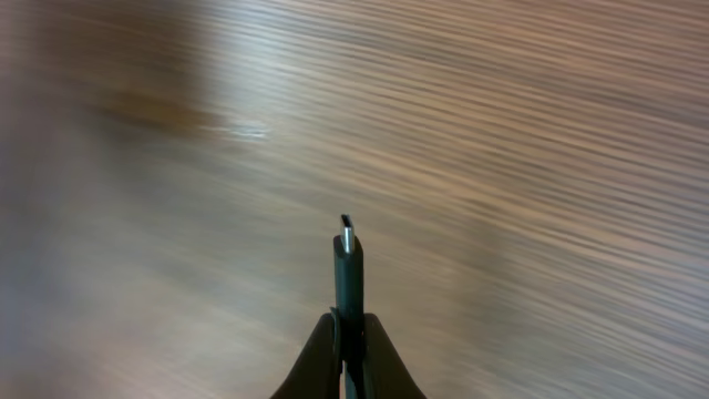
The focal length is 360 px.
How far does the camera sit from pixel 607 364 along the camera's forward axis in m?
0.133

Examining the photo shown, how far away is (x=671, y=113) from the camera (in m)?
0.117

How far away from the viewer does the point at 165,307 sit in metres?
0.184

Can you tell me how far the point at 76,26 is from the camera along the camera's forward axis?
0.569 ft

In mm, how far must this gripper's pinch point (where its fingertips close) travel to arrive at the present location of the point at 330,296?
65

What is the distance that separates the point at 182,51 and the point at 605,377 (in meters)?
0.219

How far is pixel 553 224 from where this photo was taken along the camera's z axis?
131mm

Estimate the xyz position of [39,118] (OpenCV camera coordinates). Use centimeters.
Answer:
(-16.5, -4.3, 18.8)

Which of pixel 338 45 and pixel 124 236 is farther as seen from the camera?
pixel 124 236

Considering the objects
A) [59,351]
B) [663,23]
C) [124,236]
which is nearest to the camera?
[663,23]

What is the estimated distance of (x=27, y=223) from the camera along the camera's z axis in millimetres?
202

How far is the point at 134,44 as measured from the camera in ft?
0.546

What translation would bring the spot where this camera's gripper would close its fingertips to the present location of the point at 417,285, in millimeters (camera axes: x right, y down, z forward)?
(27, 1, 53)

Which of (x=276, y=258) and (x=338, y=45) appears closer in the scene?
(x=338, y=45)

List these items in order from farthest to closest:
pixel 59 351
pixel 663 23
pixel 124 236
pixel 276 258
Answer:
1. pixel 59 351
2. pixel 124 236
3. pixel 276 258
4. pixel 663 23

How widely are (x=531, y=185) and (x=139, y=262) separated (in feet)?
0.614

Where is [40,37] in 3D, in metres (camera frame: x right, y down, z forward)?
(-0.157, -0.082, 0.180)

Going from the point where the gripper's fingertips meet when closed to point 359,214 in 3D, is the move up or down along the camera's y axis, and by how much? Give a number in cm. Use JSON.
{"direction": "up", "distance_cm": 2.8}

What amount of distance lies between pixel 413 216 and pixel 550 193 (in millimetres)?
50

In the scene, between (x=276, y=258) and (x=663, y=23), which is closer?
(x=663, y=23)

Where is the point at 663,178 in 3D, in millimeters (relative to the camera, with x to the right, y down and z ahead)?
(105, -7, 120)

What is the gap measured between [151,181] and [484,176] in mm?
153

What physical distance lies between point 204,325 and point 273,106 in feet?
0.372

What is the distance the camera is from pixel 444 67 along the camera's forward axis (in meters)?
0.133

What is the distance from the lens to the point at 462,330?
0.146m

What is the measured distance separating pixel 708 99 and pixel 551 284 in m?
0.077

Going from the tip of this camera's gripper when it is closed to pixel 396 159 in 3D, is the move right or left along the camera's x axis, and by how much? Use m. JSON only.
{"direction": "right", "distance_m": 0.018}
